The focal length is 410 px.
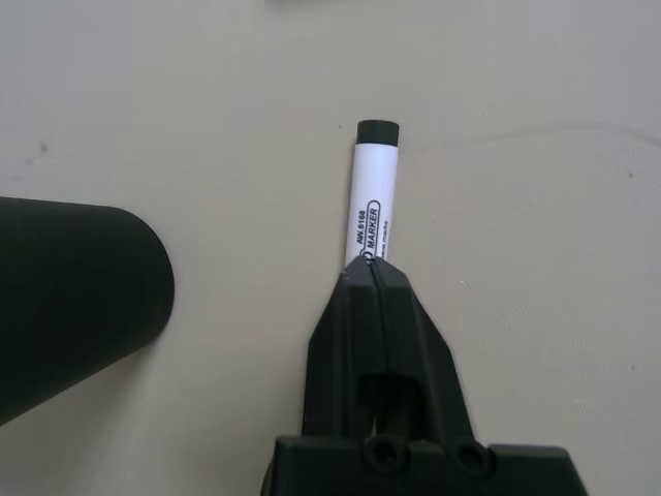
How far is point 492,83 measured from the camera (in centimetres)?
13.4

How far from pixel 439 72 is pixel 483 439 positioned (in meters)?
0.129

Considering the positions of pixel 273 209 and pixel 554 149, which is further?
pixel 273 209

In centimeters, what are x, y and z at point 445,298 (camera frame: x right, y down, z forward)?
(4.1, 1.7, 14.3)

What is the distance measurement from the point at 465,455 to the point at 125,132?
0.170 m

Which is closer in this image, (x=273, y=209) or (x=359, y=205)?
(x=359, y=205)

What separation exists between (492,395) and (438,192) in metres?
0.073

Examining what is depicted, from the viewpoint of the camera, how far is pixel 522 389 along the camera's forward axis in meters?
0.139

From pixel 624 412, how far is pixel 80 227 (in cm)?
18.8

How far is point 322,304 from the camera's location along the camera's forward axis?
154mm

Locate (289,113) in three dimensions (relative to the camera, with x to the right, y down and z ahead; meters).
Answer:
(-0.015, -0.051, 0.151)

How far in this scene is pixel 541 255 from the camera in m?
0.134

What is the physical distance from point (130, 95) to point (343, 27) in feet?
0.298

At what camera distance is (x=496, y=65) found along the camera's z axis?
13.3cm

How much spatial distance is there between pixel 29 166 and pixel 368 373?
18.5cm

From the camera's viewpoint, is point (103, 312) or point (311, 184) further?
point (311, 184)

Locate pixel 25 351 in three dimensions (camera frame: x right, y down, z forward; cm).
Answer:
(-7.4, 2.5, 9.8)

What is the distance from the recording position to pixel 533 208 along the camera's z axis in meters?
0.134

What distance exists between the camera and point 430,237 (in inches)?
5.60

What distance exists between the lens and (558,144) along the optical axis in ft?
0.429

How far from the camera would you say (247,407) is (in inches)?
6.47
